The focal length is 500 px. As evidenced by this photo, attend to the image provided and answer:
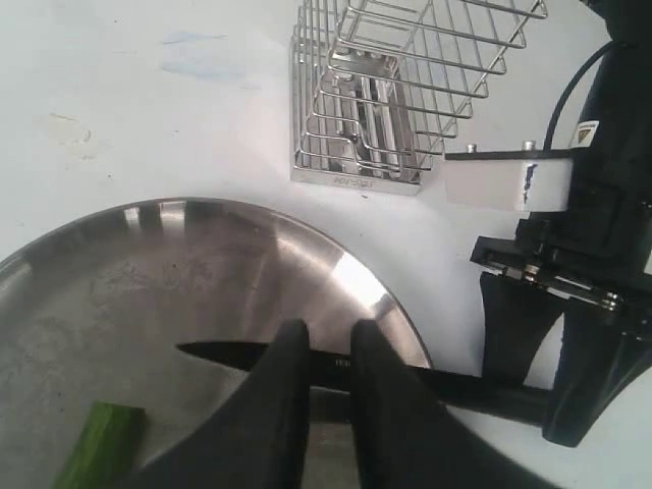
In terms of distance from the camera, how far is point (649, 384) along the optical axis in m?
0.338

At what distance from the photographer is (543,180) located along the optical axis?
19.9 centimetres

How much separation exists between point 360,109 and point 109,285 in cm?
24.4

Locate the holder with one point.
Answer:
(408, 92)

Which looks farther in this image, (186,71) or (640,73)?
(186,71)

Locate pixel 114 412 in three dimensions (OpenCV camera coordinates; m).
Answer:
(-0.099, 0.089, 0.239)

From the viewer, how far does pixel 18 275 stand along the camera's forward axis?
26.9 centimetres

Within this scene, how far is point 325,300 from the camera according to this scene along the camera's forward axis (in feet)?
1.020

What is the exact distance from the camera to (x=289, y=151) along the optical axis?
1.256 ft

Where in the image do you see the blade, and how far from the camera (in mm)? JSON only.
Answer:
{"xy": [220, 354], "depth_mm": 277}

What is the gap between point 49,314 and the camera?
26.7 cm

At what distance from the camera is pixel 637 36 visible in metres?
0.217

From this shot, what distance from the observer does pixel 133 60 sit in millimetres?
402

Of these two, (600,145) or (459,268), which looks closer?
(600,145)

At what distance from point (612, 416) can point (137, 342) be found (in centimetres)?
29.1

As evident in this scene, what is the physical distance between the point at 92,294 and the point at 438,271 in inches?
8.63

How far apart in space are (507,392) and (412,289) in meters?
0.093

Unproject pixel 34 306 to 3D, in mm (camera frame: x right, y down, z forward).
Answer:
(-152, 44, 266)

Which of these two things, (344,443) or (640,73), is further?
(344,443)
